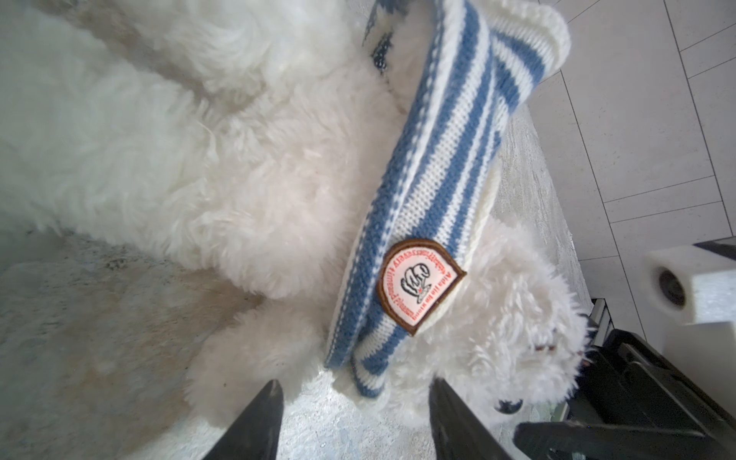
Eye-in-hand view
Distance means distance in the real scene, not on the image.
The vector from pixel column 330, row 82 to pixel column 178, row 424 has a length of 6 inches.
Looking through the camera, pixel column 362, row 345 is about 4 inches away.
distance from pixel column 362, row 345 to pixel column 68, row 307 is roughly 5 inches
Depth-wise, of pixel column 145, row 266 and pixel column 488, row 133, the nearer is pixel column 488, row 133.
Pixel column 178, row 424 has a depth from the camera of 5 inches.
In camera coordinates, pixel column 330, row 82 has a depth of 4 inches.
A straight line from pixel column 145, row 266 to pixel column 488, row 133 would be 6 inches long.
